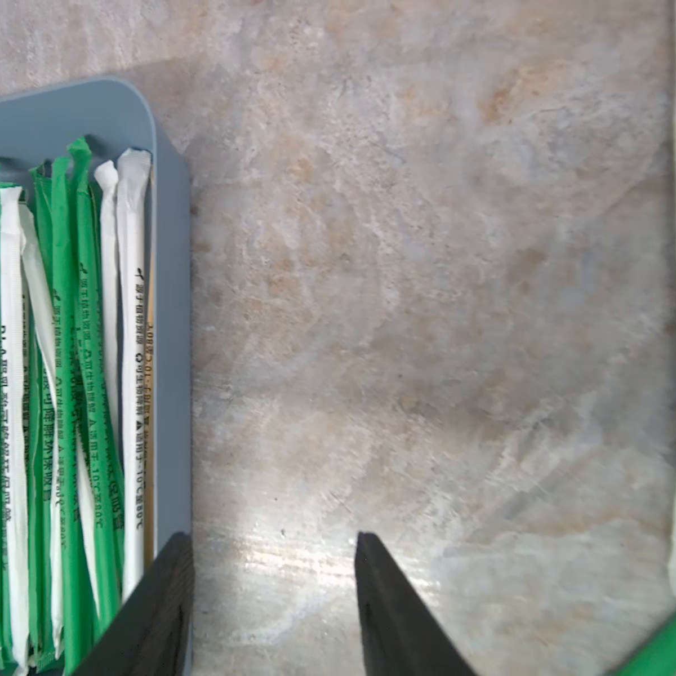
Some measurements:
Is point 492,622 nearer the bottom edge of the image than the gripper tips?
Yes.
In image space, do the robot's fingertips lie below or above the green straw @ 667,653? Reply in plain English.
In the 2D image, the robot's fingertips are above the green straw @ 667,653.
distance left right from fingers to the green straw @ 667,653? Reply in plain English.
To line the gripper up with the green straw @ 667,653, it needs to move 13.5 cm to the right.
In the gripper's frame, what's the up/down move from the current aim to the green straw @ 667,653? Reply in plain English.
For the arm to point straight at the green straw @ 667,653, its up/down shift in the gripper's own frame is 6.4 cm down.
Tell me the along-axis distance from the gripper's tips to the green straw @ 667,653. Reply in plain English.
The along-axis distance from the fingertips to the green straw @ 667,653 works out to 1.1 cm.
